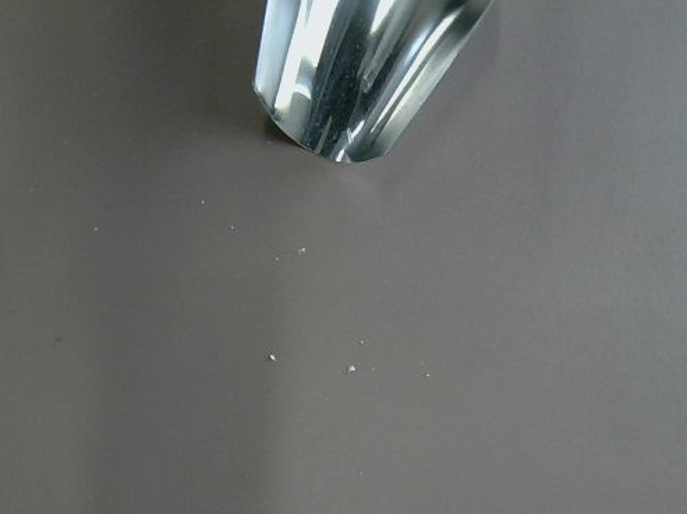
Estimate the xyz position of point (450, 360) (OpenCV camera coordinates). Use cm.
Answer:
(5.4, 5.2, 31.7)

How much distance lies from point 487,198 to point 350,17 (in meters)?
0.106

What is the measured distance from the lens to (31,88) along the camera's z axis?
12.88 inches

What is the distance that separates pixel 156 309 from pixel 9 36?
0.150 meters

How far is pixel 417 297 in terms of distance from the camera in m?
0.318

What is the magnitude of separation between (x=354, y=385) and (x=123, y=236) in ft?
0.447

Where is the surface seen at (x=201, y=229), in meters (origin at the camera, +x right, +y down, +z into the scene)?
(-0.070, -0.014, 0.324)

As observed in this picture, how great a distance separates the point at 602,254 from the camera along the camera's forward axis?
0.311 m

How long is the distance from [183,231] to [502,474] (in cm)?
20.0

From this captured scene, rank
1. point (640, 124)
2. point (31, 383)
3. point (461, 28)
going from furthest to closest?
point (31, 383), point (640, 124), point (461, 28)

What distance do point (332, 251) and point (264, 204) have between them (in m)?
0.041

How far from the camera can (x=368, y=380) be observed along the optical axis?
321 mm

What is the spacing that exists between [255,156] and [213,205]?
0.104ft

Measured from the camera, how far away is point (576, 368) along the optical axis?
313 millimetres

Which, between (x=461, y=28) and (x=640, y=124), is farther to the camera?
(x=640, y=124)

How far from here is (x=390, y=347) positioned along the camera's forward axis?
0.319 m

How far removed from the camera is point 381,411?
0.321 metres

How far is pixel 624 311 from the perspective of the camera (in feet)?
1.020

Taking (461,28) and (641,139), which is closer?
(461,28)

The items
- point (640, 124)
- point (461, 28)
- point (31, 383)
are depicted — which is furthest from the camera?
point (31, 383)

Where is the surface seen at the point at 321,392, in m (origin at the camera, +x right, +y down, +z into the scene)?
(-0.011, 0.068, 0.322)

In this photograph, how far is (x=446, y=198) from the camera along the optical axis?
31.5 cm

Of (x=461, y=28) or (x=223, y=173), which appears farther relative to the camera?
(x=223, y=173)
